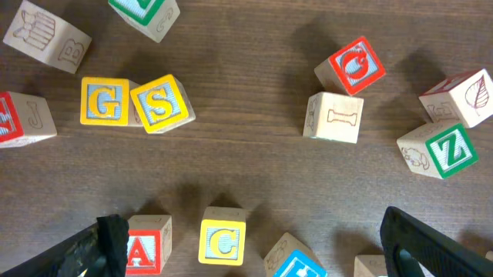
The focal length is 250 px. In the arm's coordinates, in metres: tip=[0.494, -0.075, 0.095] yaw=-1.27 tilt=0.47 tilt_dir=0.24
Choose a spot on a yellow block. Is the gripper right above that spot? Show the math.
Yellow block: pixel (158, 99)
Spot straight below the gripper: (240, 183)
Error right in the picture ≈ -0.055 m
Error up in the picture ≈ 0.059 m
Picture right, in the arm's axes = (cos(yaw), sin(yaw)) = (cos(-1.27), sin(-1.27)) = (0.296, -0.955)
Picture up, in the arm's axes = (-sin(yaw), cos(yaw)) = (0.955, 0.296)
Move = error right * picture right + error up * picture up = -0.055 * (0.296, -0.955) + 0.059 * (0.955, 0.296) = (0.040, 0.070) m
Target = tip + move = (0.494, -0.075) + (0.040, 0.070) = (0.534, -0.005) m
Length of the move = sqrt(0.040^2 + 0.070^2) = 0.081 m
Lined up (within 0.02 m)? 0.081 >= 0.02, so no
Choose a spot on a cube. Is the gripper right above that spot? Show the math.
Cube: pixel (456, 102)
Spot straight below the gripper: (240, 183)
Error right in the picture ≈ 0.147 m
Error up in the picture ≈ 0.061 m
Picture right, in the arm's axes = (cos(yaw), sin(yaw)) = (cos(-1.27), sin(-1.27)) = (0.296, -0.955)
Picture up, in the arm's axes = (-sin(yaw), cos(yaw)) = (0.955, 0.296)
Move = error right * picture right + error up * picture up = 0.147 * (0.296, -0.955) + 0.061 * (0.955, 0.296) = (0.102, -0.122) m
Target = tip + move = (0.494, -0.075) + (0.102, -0.122) = (0.596, -0.197) m
Length of the move = sqrt(0.102^2 + (-0.122)^2) = 0.159 m
Lined up (within 0.02 m)? 0.159 >= 0.02, so no
